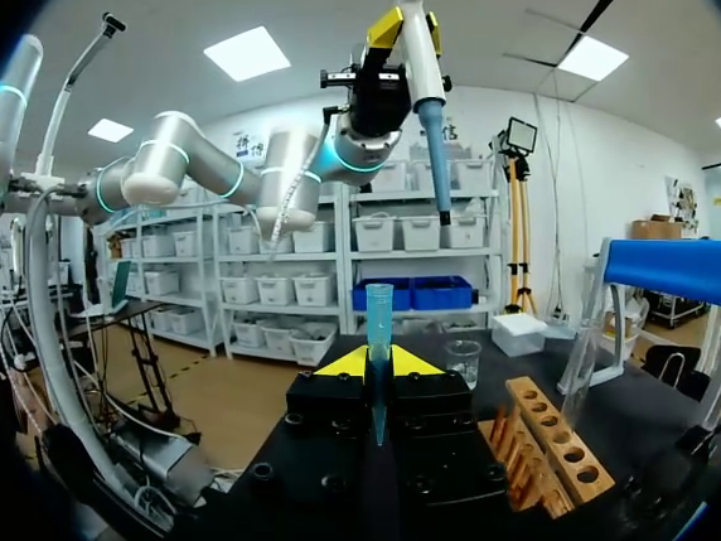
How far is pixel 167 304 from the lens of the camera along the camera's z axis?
2.698 meters

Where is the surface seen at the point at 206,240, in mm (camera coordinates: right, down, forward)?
(-1523, -268, 2287)

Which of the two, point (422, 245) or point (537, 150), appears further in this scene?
point (537, 150)

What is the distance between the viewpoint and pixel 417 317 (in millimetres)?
2246

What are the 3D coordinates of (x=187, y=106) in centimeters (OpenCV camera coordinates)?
(-204.3, -179.8, 212.3)

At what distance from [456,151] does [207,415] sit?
2.913m

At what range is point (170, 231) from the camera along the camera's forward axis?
2695 millimetres

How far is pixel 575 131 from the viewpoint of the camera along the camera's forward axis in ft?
6.317

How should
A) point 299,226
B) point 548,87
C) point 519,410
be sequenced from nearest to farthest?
point 519,410 < point 299,226 < point 548,87

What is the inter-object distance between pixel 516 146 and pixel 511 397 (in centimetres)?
166.8

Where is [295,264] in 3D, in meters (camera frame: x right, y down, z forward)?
(-0.622, -0.056, 2.498)

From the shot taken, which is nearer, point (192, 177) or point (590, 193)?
point (192, 177)

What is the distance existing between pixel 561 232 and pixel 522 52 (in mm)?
1796

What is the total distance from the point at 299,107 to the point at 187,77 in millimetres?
1301

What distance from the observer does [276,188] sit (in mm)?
359

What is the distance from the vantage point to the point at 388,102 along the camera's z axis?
0.838 feet

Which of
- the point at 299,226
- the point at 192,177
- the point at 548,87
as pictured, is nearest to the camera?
the point at 299,226

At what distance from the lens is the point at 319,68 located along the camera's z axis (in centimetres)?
190.4

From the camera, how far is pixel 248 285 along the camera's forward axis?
2124mm

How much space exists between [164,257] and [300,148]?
2.713 m

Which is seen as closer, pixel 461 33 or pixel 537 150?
pixel 461 33

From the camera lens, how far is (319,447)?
0.066 m

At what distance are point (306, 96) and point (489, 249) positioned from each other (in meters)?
2.387
